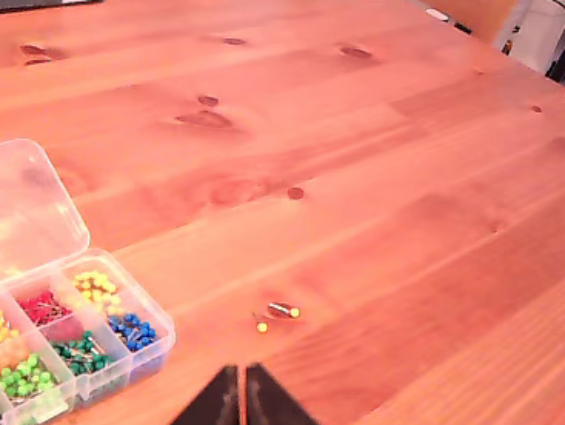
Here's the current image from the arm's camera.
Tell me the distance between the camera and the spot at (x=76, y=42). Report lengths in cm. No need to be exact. Estimated at 51 cm.
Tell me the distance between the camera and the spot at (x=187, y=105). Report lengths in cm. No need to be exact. Estimated at 47 cm.
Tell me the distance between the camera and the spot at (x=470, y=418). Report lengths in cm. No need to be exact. Estimated at 32 cm.
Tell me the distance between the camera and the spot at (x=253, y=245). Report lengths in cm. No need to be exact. Estimated at 37 cm.
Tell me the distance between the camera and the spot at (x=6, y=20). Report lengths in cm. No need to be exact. Estimated at 51 cm.
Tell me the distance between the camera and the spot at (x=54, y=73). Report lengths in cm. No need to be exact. Estimated at 47 cm.
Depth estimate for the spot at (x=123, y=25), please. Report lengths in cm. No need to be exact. Maybe 55 cm.
